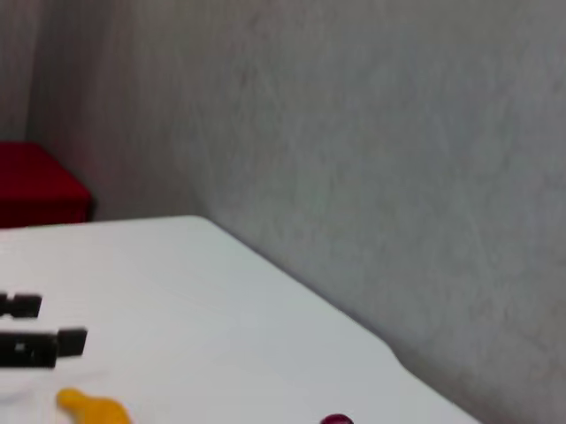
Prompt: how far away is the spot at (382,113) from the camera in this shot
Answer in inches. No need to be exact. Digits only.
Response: 26

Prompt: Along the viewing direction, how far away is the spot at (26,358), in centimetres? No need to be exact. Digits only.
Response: 32

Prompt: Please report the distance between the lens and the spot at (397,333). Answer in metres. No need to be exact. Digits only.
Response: 0.67

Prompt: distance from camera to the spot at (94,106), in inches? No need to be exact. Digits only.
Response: 46

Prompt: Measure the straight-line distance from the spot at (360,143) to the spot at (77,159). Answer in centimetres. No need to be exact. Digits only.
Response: 82

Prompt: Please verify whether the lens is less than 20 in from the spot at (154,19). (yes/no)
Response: no

